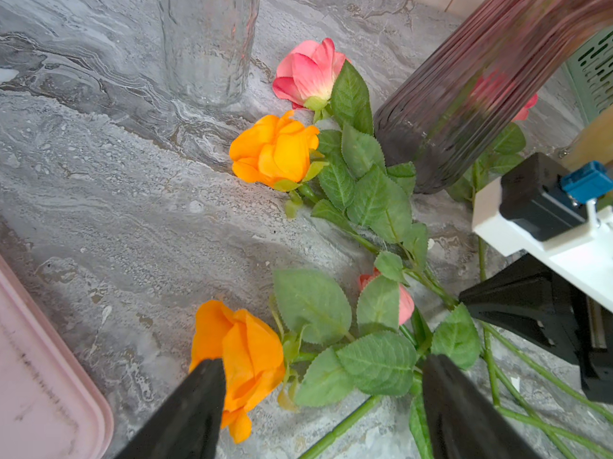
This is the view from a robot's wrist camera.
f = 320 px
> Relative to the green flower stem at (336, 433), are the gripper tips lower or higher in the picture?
In the picture, the gripper tips appear higher than the green flower stem at (336, 433).
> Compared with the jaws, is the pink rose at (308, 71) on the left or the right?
From what I can see, left.
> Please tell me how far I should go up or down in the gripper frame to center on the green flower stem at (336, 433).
Go 14 centimeters down.
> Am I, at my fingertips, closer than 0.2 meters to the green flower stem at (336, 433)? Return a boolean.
true
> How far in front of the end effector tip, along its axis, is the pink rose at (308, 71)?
About 24 centimeters, forward only.
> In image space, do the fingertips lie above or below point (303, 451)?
The fingertips appear above point (303, 451) in the picture.
